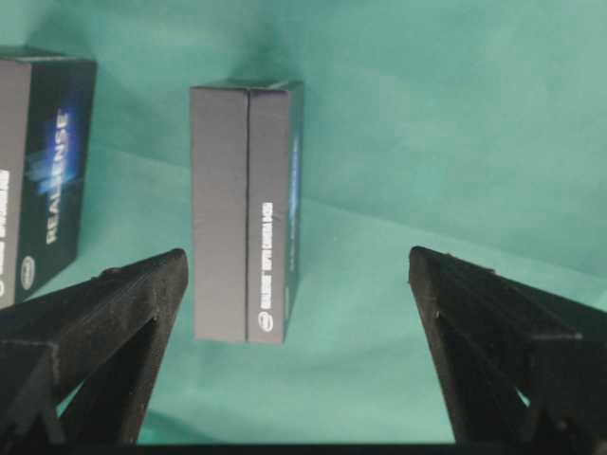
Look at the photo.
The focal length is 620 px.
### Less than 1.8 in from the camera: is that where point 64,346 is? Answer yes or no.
No.

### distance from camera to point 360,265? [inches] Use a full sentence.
From where the picture was taken, point 360,265 is about 16.9 in away.

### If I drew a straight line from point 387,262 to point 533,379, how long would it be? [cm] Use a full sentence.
In the real scene, point 387,262 and point 533,379 are separated by 33.4 cm, point to point.

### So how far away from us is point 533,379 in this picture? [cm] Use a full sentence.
Point 533,379 lies at roughly 9.3 cm from the camera.

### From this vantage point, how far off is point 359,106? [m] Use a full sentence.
Point 359,106 lies at roughly 0.399 m from the camera.

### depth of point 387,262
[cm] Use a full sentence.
Point 387,262 lies at roughly 42.7 cm from the camera.

